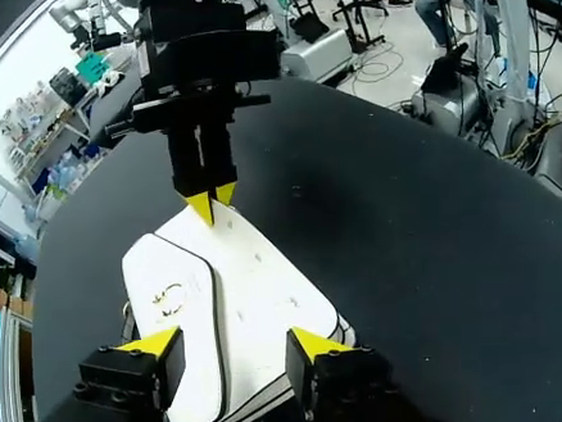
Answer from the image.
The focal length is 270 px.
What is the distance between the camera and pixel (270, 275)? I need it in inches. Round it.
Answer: 7
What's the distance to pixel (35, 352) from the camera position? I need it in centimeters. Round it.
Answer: 29
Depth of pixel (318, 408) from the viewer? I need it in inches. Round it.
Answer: 3
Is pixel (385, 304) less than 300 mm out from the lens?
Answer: Yes.
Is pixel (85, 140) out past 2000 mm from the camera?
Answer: Yes.
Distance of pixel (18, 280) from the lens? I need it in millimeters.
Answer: 2339
